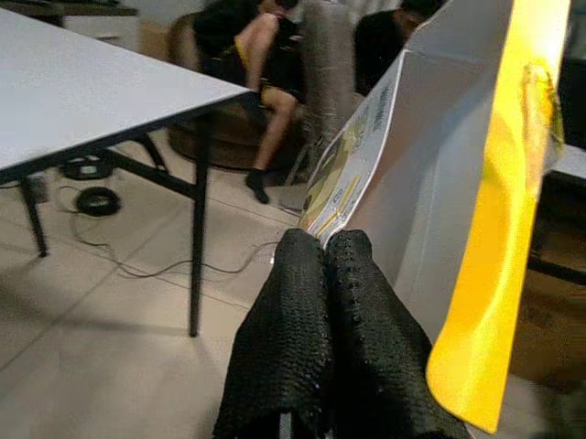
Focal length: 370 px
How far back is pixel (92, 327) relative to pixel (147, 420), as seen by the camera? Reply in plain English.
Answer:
My estimate is 14.4 cm.
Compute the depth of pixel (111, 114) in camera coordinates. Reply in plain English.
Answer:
Roughly 45.9 cm from the viewpoint.
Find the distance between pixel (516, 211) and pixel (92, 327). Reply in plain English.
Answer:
Close to 112.6 cm.
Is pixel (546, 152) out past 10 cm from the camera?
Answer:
no
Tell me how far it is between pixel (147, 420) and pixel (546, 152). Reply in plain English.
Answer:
~98.2 cm
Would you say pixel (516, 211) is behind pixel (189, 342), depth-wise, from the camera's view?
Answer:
no
